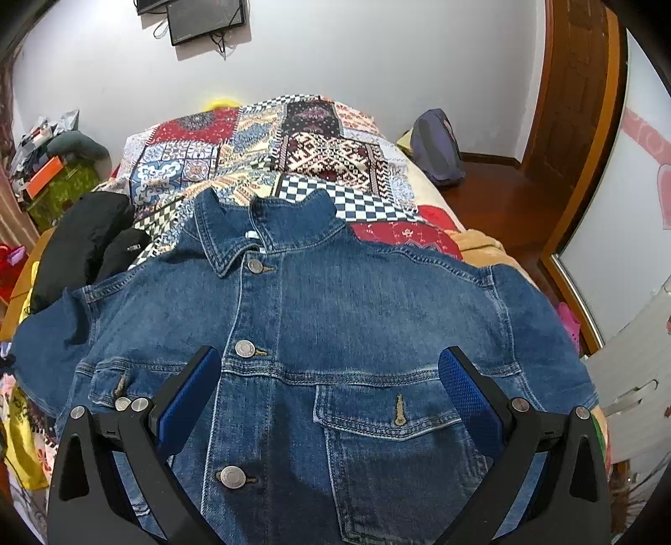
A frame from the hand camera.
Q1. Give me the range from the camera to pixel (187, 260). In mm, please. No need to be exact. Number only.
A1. 271

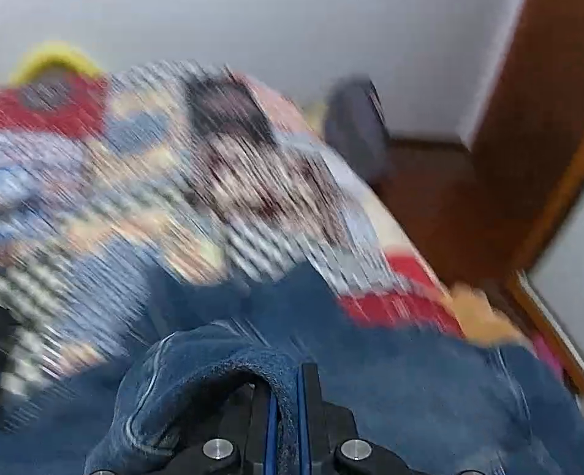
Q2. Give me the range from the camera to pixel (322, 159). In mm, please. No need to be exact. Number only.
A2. 641

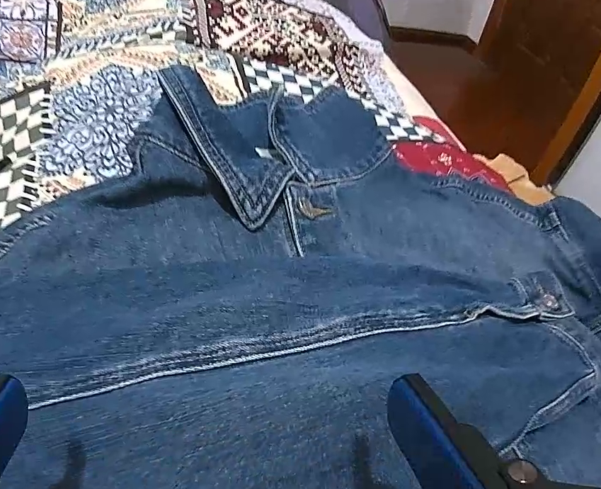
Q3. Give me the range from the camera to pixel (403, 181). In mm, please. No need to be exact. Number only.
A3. 340

